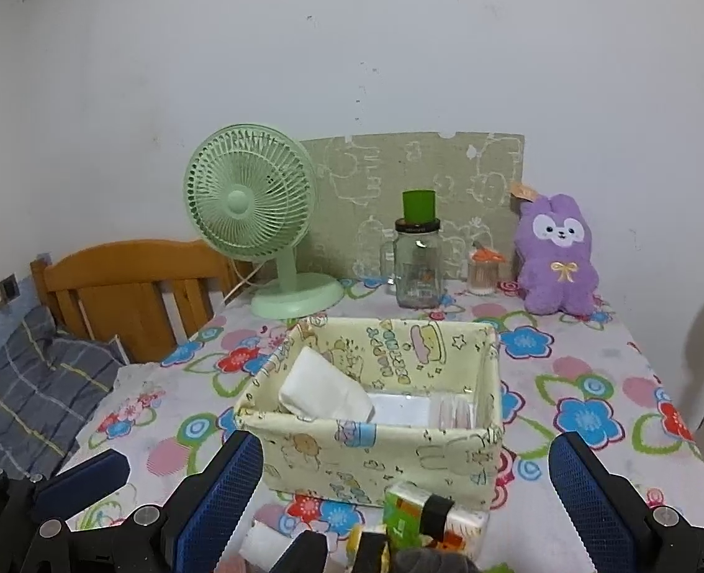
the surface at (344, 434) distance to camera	0.239 meters
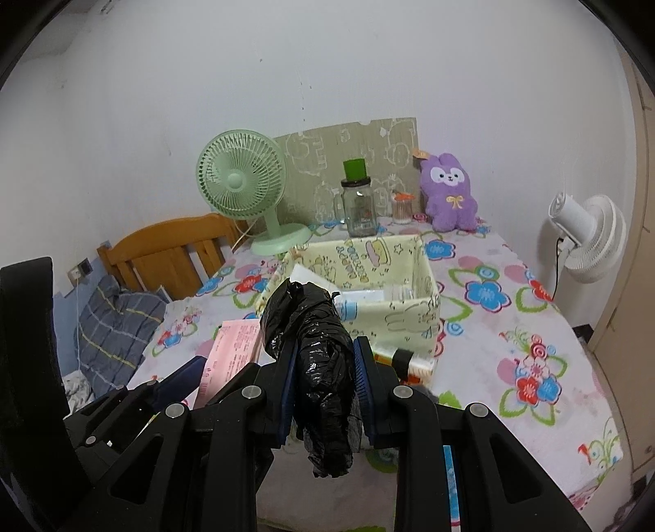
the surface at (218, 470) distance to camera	0.043 meters
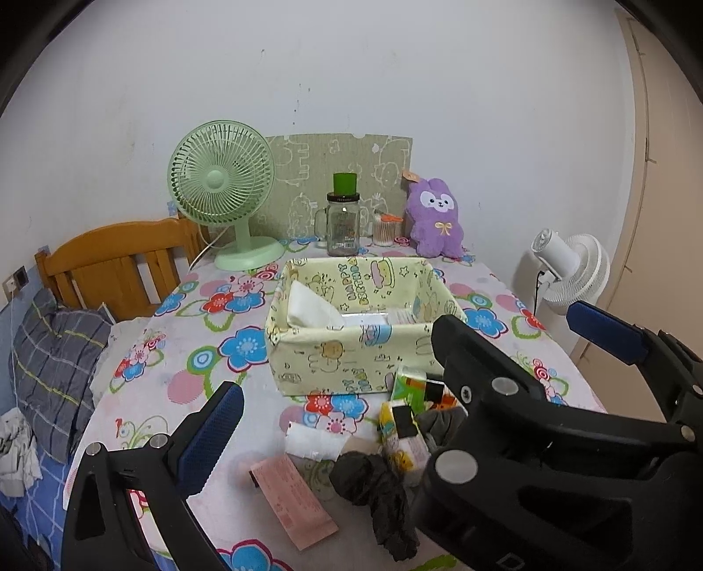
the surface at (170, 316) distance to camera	0.399 meters
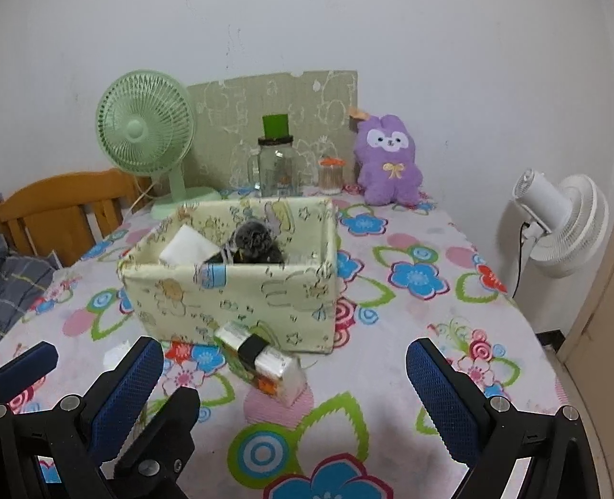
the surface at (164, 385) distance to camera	0.226 meters
